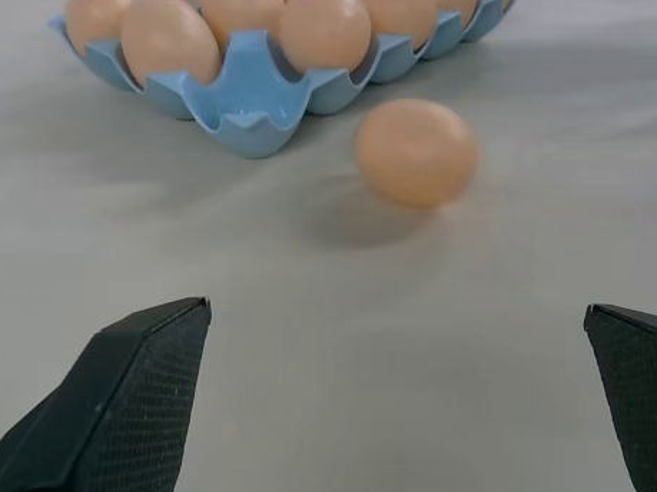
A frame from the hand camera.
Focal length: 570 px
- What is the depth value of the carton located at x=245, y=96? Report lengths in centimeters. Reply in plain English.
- The camera is 25 cm from the carton located at x=245, y=96.
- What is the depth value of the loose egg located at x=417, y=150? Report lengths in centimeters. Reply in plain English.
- The camera is 20 cm from the loose egg located at x=417, y=150.
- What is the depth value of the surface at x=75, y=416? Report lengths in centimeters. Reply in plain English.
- The camera is 6 cm from the surface at x=75, y=416.
